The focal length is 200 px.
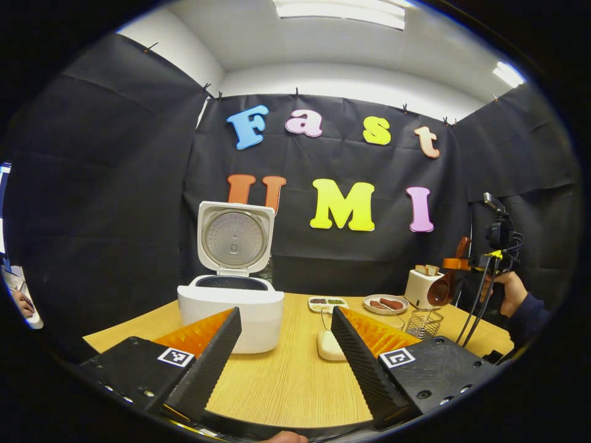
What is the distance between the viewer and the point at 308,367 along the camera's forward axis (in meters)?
0.313

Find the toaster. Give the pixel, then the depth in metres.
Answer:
[422,287], 0.591 metres

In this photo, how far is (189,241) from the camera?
3.027 feet

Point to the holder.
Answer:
(423, 322)

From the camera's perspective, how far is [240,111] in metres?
1.016

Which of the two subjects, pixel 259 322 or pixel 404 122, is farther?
pixel 404 122

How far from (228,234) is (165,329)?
1.225 feet

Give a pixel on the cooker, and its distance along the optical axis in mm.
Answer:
[231,301], 312 mm

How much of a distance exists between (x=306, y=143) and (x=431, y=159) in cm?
73.7

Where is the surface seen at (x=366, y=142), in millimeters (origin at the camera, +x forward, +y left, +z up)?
(973, -399, 506)

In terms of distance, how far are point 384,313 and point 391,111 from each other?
4.148 feet

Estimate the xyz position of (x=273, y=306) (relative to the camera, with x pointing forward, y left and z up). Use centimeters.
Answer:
(34.1, 4.2, -18.2)

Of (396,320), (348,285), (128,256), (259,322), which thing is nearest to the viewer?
(259,322)

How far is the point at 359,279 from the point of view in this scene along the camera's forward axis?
36.29 inches

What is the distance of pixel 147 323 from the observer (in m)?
0.348

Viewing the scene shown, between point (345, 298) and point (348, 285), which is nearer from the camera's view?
point (345, 298)

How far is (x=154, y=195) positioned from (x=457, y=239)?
153.9 centimetres

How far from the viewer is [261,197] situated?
3.228ft

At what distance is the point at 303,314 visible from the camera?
61.5 centimetres

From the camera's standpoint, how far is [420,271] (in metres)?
0.668
